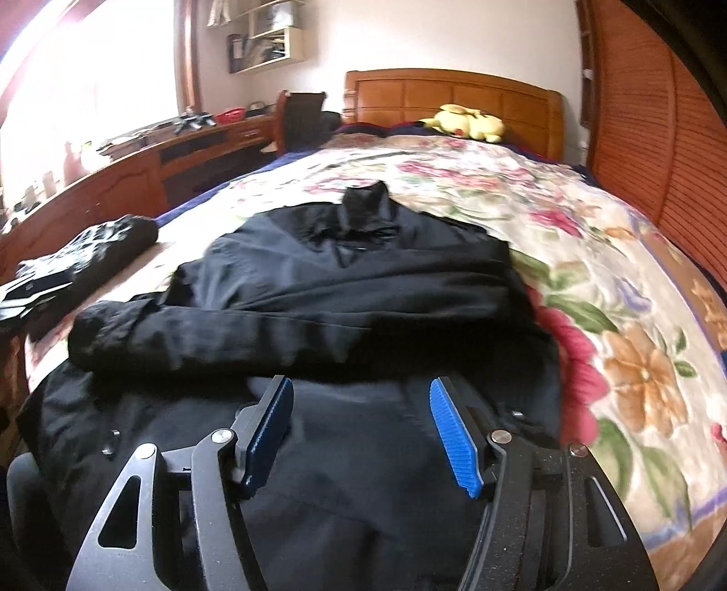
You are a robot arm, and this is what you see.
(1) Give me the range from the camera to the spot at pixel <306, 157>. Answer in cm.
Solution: 104.3 centimetres
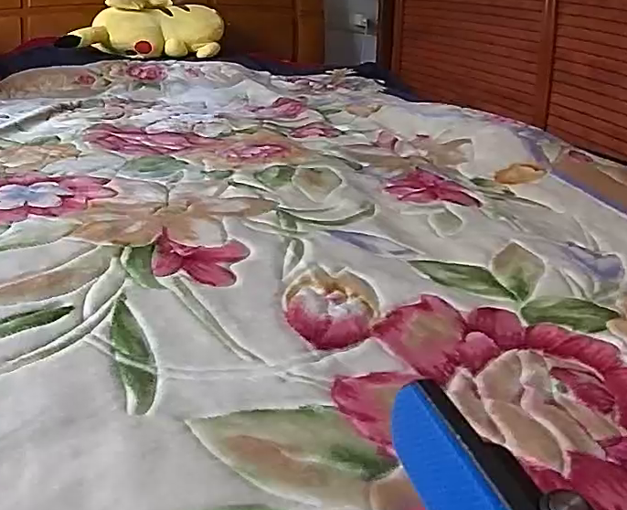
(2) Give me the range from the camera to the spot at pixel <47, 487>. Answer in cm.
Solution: 24.2 centimetres
